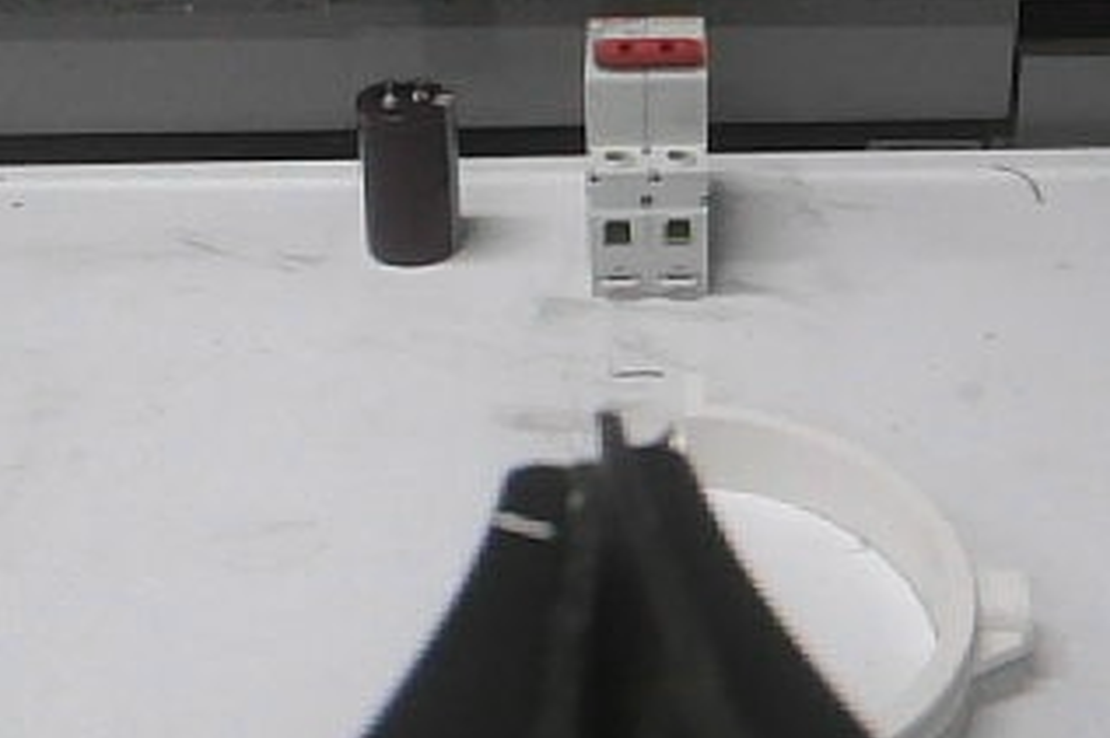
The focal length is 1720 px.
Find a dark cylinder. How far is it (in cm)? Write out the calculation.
Position in the image: (407, 169)
Opposite edges: (406, 82), (406, 267)
Apparent span = 267 - 82 = 185 px
True span ≈ 5.7 cm
Depth = focal length · true span / apparent span = 1720 · 5.7 / 185 = 53.0 cm
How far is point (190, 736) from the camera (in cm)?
35.7
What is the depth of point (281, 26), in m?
0.585
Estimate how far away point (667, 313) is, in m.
0.497
